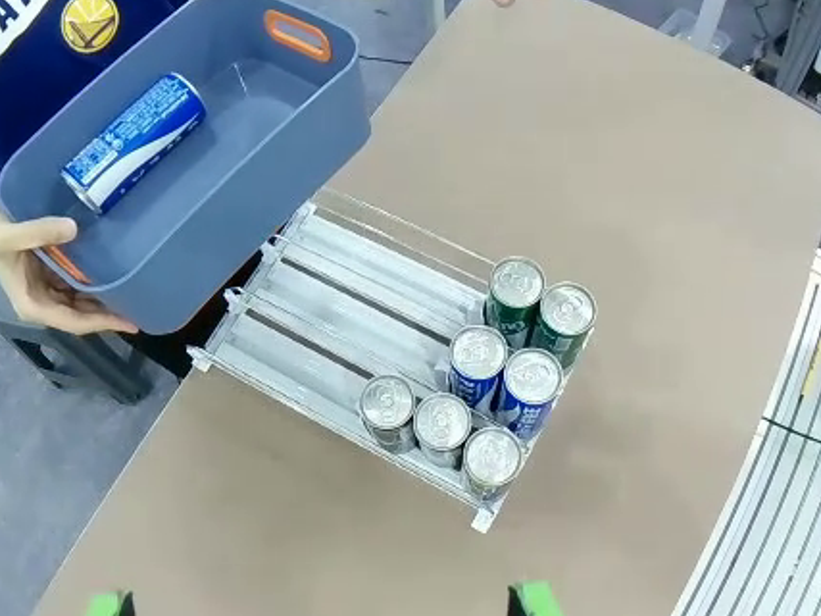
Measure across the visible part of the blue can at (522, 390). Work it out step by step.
Real span ≈ 4.8 cm
Edge pixels: (502, 382), (552, 403)
Span in the image = sqrt((552 - 502)^2 + (403 - 382)^2) = 54 px
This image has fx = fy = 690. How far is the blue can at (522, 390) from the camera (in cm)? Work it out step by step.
Depth = focal length * real span / span in the image = 690 * 4.8 / 54 = 61.3 cm
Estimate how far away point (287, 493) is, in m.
0.734
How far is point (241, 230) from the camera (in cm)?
53.1
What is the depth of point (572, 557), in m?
0.665
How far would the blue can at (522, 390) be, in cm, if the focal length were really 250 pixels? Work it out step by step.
Depth = focal length * real span / span in the image = 250 * 4.8 / 54 = 22.2 cm
